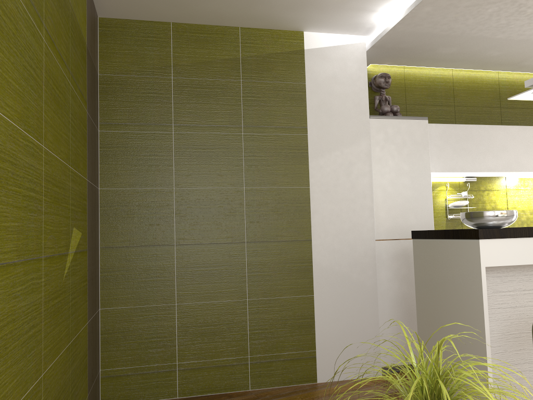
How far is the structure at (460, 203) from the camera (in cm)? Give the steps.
Edge pixels: (448, 182), (448, 219)
Physical size ≈ 34.8 cm
Size in the image = 219 - 182 = 37 px
Focal length ≈ 460 px
Depth = focal length · physical size / size in the image = 460 · 34.8 / 37 = 432.6 cm
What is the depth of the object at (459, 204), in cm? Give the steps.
Edge pixels: (447, 205), (468, 203)
Physical size ≈ 19.6 cm
Size in the image = √((468 - 447)² + (205 - 203)²) = 21 px
Depth = focal length · physical size / size in the image = 460 · 19.6 / 21 = 429.3 cm
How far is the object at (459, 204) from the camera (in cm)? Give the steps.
Edge pixels: (447, 205), (468, 203)
Physical size ≈ 19.6 cm
Size in the image = √((468 - 447)² + (205 - 203)²) = 21 px
Depth = focal length · physical size / size in the image = 460 · 19.6 / 21 = 429.3 cm
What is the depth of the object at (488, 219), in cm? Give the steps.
Edge pixels: (460, 219), (517, 217)
Physical size ≈ 34.2 cm
Size in the image = √((517 - 460)² + (219 - 217)²) = 57 px
Depth = focal length · physical size / size in the image = 460 · 34.2 / 57 = 276.0 cm
